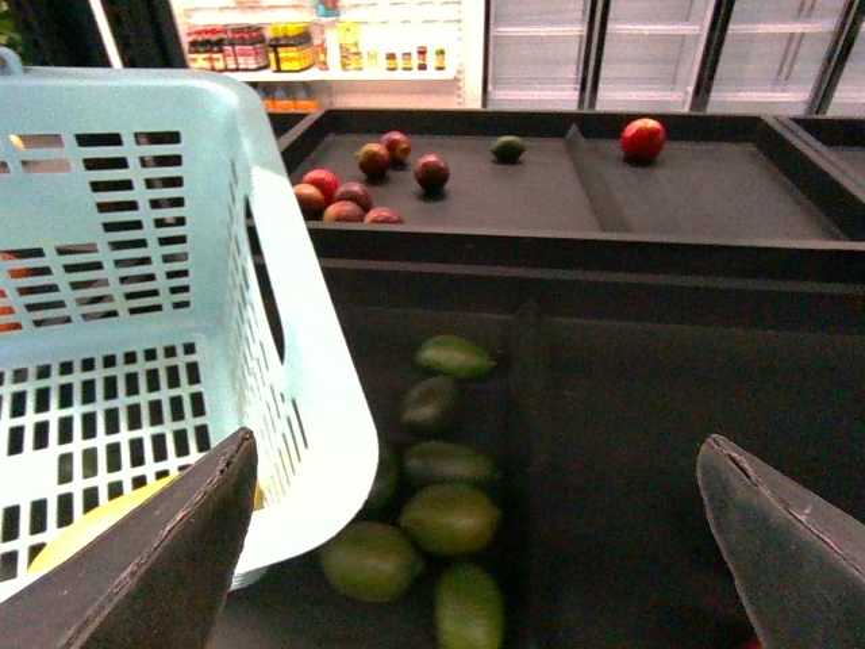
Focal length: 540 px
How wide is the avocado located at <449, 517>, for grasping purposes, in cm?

I'd estimate 6.2 cm.

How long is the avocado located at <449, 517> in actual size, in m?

It comes to about 0.089 m.

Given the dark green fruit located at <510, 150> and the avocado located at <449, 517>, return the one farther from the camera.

Looks like the dark green fruit.

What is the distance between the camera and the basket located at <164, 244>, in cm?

It's 36.8 cm away.

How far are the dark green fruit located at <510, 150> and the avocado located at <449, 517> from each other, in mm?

About 977 mm apart.

